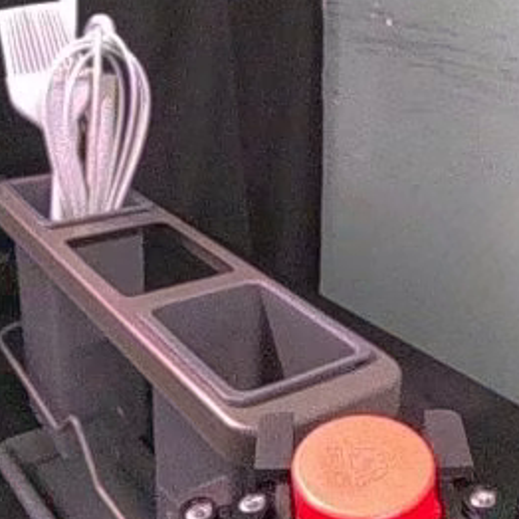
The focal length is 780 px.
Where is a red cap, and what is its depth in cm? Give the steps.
Pixel: (361, 470)
Opposite edges: (294, 507), (438, 507)
Span in the image = 438 - 294 = 144 px
True span ~ 2.4 cm
Depth = focal length * true span / span in the image = 780 * 2.4 / 144 = 13.0 cm
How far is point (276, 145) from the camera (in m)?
1.03
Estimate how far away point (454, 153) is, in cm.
89.0
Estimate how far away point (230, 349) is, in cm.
28.3
